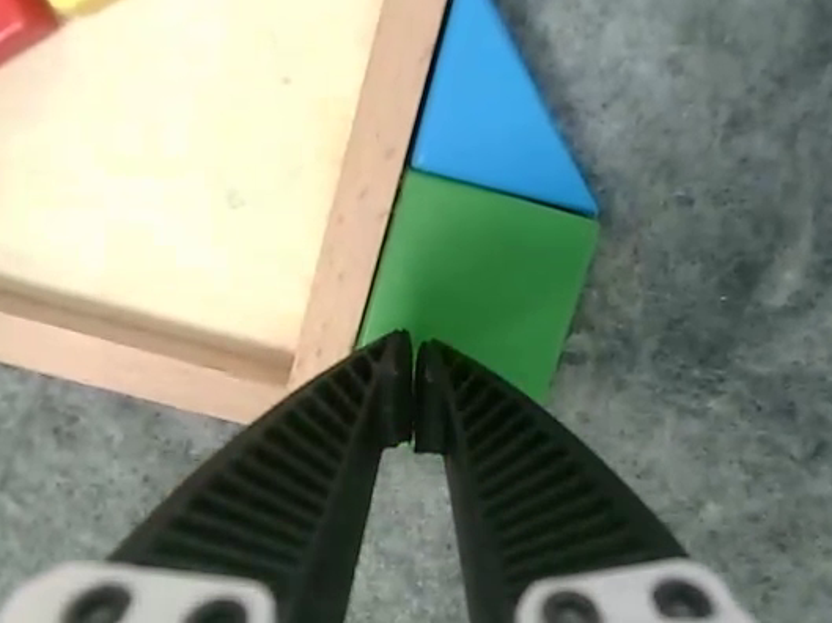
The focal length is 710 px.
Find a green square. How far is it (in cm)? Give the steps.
Pixel: (475, 276)
Edges: (382, 251), (572, 312)
Size in the image = sqrt((572 - 382)^2 + (312 - 251)^2) = 200 px
Actual size: about 3.6 cm
Distance = focal length * actual size / size in the image = 710 * 3.6 / 200 = 12.8 cm
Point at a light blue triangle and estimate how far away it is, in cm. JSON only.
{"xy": [485, 106], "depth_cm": 12.0}
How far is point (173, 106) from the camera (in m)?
0.125
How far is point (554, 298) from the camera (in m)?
0.126
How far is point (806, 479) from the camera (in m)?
0.144
